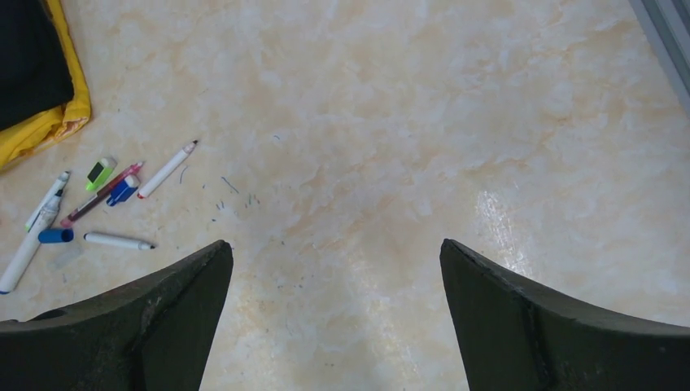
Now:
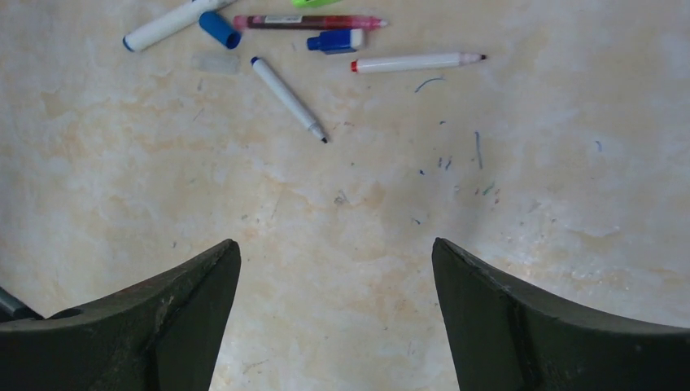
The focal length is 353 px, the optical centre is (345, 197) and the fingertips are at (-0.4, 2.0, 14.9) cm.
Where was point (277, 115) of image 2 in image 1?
[121, 256]
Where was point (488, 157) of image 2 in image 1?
[237, 184]
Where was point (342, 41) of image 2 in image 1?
[123, 188]
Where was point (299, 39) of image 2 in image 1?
[105, 206]
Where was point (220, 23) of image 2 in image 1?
[53, 231]
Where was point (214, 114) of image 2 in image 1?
[83, 288]
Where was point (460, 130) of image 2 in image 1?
[214, 183]
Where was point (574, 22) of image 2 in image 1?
[222, 97]
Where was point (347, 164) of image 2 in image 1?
[175, 250]
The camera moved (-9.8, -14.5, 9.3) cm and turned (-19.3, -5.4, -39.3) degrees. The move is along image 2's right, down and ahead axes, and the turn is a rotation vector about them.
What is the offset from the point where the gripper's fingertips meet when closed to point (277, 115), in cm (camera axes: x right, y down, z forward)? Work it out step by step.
Same point in image 1: (121, 256)
Lens distortion: small
With the camera's turn undone = (121, 256) rotated by (19.3, 5.4, 39.3) degrees = (203, -3)
Parallax in y = -3 - 115 = -118 px
Pixels from centre = -3 - 197 = -200 px
Depth = (focal length * move down - pixels from centre * move ahead) / parallax = (353 * (-14.5) - (-200) * 9.3) / (-118) = (-5118.5 - (-1860)) / (-118) = -3258.5 / (-118) = 27.6 cm
Right of the camera = (x - centre x) * depth / focal length = (277 - 345) * 27.6 / 353 = -5.3 cm
Down from the camera = (y - centre y) * depth / focal length = (115 - 197) * 27.6 / 353 = -6.4 cm
From the fingertips = (right, down, depth) - fingertips = (-5.3, -6.4, 27.6) - (-0.4, 2.0, 14.9) = (-4.9, -8.4, 12.7) cm
Between the fingers? no
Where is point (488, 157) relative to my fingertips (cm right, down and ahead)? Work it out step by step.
Same point in image 1: (237, 184)
Lens distortion: small
With the camera's turn undone = (237, 184) rotated by (19.3, 5.4, 39.3) degrees = (338, 8)
Parallax in x = 338 - 488 = -150 px
Pixels from centre = 338 - 345 = -7 px
Depth = (focal length * move right - pixels from centre * move ahead) / parallax = (353 * (-9.8) - (-7) * 9.3) / (-150) = (-3459.4 - (-65.1)) / (-150) = -3394.3 / (-150) = 22.6 cm
Right of the camera = (x - centre x) * depth / focal length = (488 - 345) * 22.6 / 353 = 9.2 cm
Down from the camera = (y - centre y) * depth / focal length = (157 - 197) * 22.6 / 353 = -2.6 cm
From the fingertips = (right, down, depth) - fingertips = (9.2, -2.6, 22.6) - (-0.4, 2.0, 14.9) = (9.6, -4.6, 7.7) cm
Between the fingers? no
